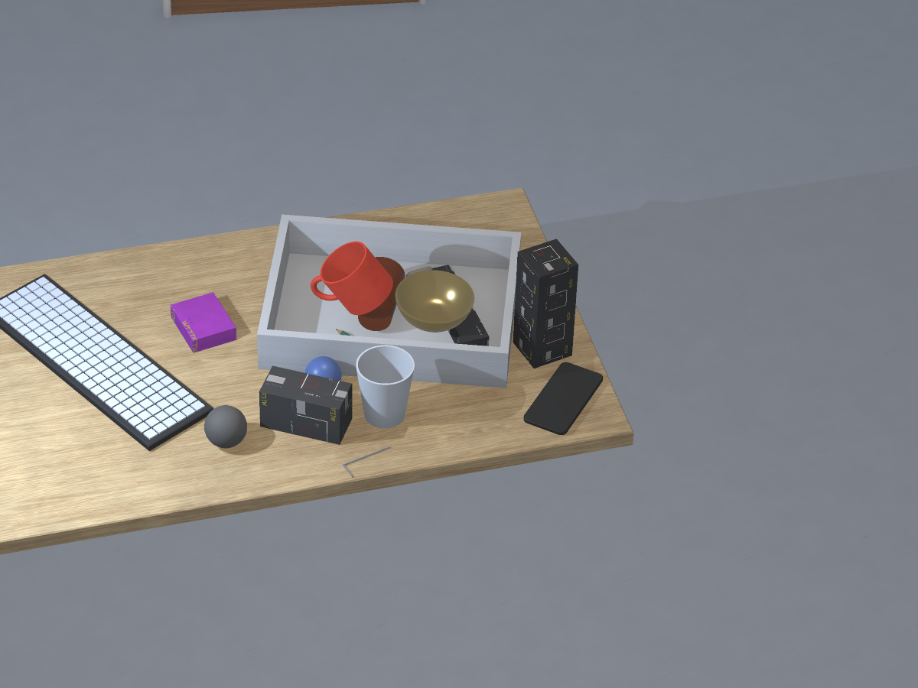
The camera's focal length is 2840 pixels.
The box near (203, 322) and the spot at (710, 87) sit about six feet from each other.
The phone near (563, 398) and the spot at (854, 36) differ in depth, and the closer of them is the phone near (563, 398).
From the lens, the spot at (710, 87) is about twenty feet away.
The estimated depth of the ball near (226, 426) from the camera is fourteen feet.
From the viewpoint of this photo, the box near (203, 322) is fifteen feet away.
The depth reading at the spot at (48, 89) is twenty feet.
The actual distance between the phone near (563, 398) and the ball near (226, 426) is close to two feet.
